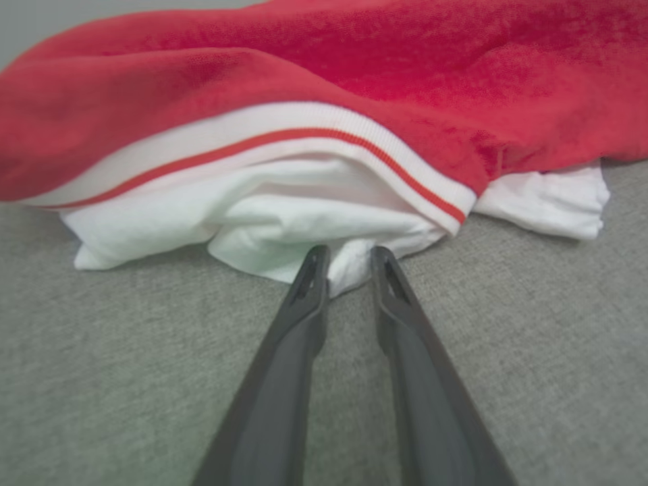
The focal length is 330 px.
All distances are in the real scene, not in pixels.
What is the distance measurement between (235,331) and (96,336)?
0.04 m

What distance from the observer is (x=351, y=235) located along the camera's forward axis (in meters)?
0.10

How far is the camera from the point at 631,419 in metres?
0.08

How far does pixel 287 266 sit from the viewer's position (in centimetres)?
10.7

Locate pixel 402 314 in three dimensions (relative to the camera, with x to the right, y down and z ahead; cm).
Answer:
(1.8, 1.6, 7.5)

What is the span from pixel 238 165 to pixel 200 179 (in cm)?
1.2

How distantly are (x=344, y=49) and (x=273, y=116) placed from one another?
0.04 m

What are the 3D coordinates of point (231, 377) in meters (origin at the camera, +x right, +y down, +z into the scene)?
(-0.025, 0.037, 0.095)

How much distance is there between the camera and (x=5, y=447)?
0.09 metres

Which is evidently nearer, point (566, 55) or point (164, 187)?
point (164, 187)

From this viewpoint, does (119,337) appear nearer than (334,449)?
No

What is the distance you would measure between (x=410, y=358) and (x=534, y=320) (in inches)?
2.19

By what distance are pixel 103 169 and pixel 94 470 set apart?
82mm

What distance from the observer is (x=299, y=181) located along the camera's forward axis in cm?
9.4

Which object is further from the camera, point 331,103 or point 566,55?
point 566,55

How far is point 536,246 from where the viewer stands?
0.11 metres

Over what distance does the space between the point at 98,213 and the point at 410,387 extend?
0.342ft

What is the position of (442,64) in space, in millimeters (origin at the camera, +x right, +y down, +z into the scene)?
(46, -70, 122)

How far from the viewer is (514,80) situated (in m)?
0.12

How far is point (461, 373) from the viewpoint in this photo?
0.293ft

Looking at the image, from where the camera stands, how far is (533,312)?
0.10m
